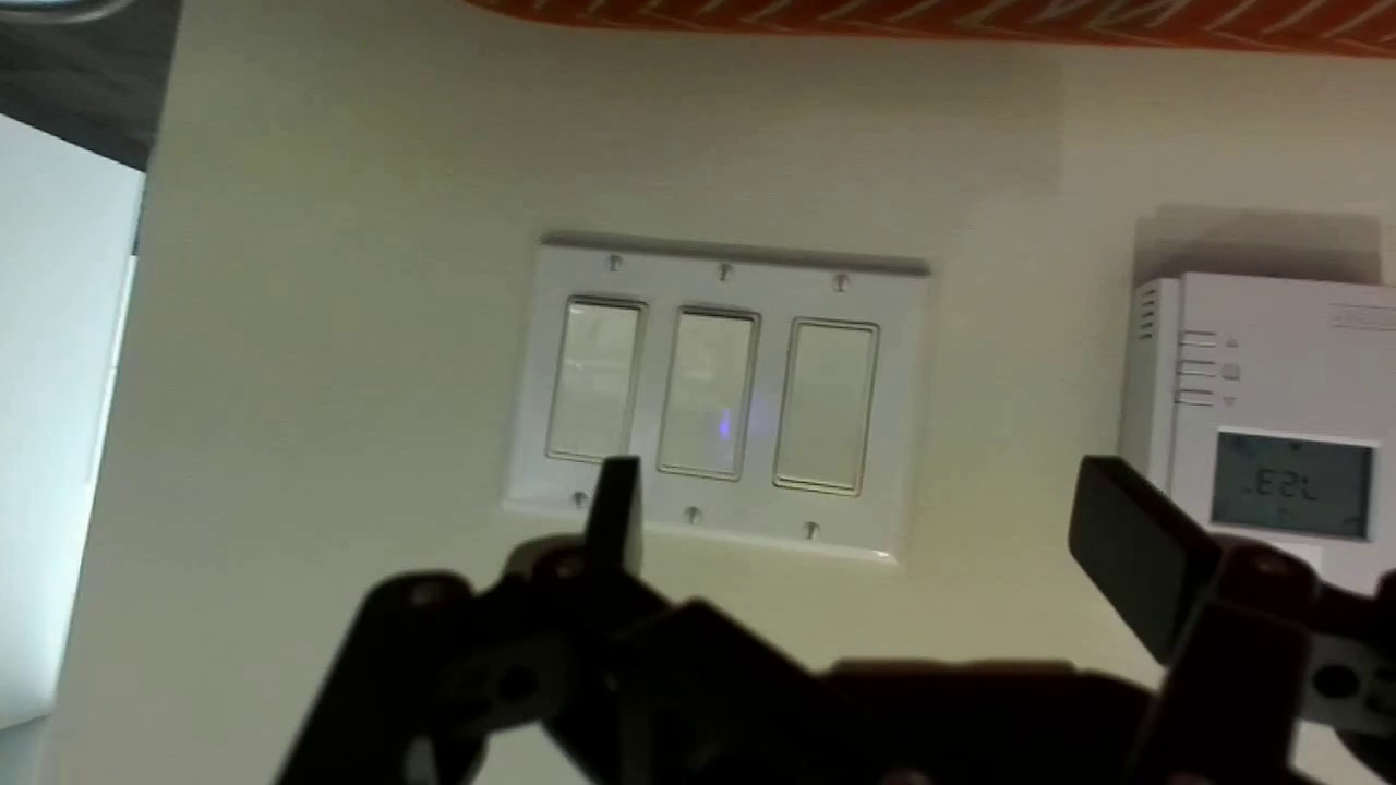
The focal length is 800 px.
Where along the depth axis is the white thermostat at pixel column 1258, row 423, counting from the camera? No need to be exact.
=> 0.28 m
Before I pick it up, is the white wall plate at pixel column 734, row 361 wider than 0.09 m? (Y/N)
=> Y
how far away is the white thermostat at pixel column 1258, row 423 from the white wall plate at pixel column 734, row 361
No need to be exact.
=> 0.19 m
